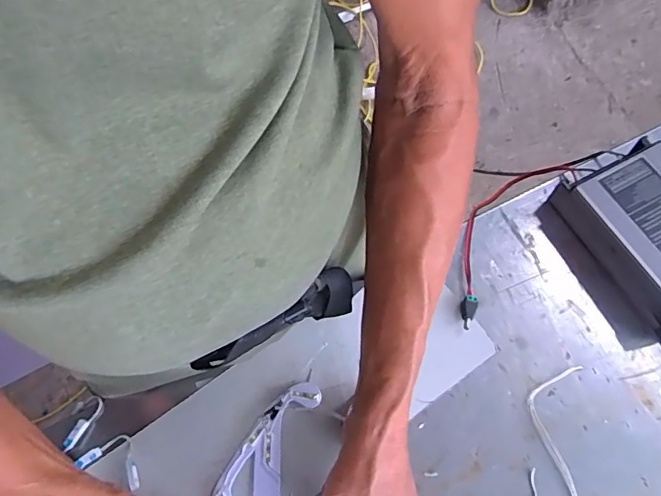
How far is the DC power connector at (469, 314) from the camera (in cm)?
48.4
